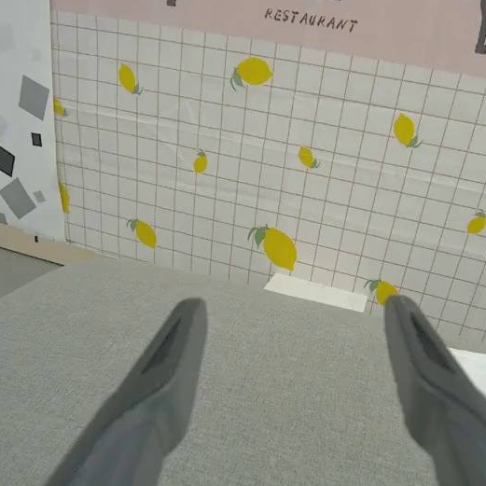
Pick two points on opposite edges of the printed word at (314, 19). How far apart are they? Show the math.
Physical size ≈ 16.9 cm
Opposite edges: (265, 12), (355, 26)
Size in pixels = sqrt((355 - 265)^2 + (26 - 12)^2) = 91 px
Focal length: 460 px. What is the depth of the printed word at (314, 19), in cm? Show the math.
Distance from the camera = focal length * physical size / size in pixels = 460 * 16.9 / 91 = 85.4 cm
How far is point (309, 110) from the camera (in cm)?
90.3
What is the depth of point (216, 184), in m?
1.02
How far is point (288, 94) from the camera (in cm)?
90.2
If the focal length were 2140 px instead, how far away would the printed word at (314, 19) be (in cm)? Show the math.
Distance from the camera = focal length * physical size / size in pixels = 2140 * 16.9 / 91 = 397.4 cm
